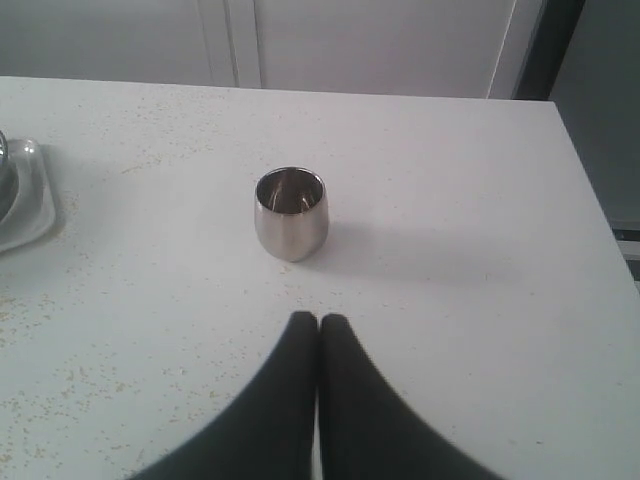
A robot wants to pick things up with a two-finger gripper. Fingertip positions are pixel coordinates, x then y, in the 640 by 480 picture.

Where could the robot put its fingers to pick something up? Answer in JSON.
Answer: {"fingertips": [[245, 216], [336, 209]]}

